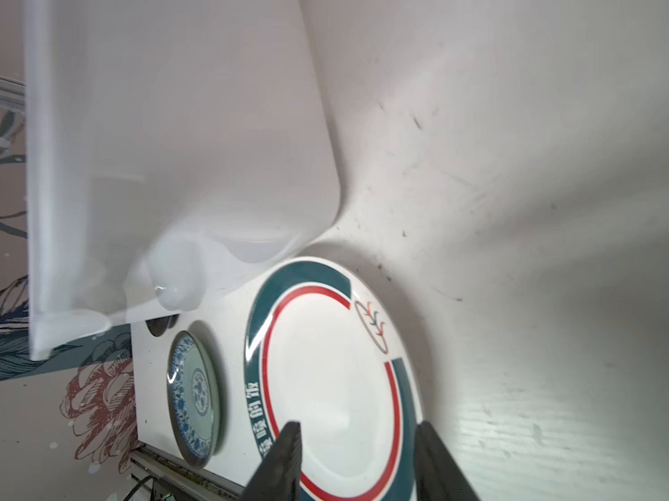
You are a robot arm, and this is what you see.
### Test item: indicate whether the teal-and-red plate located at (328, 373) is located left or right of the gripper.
I'm going with left.

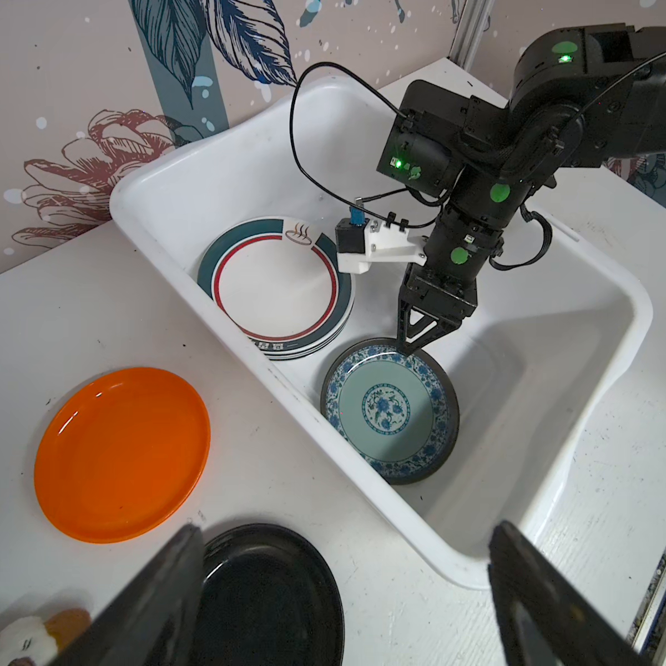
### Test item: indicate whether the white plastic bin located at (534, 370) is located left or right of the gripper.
I'm going with right.

